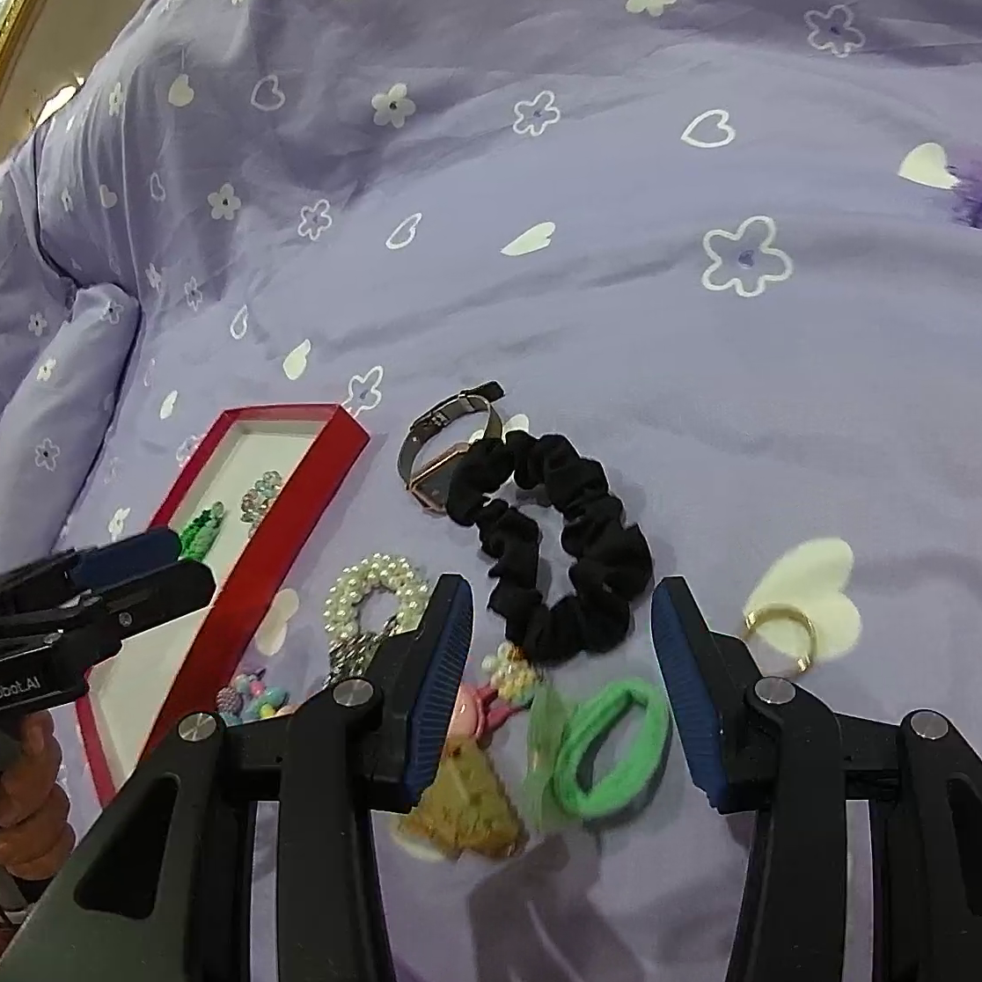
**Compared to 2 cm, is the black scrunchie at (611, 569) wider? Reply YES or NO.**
YES

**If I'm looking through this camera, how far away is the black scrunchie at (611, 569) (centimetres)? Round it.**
16

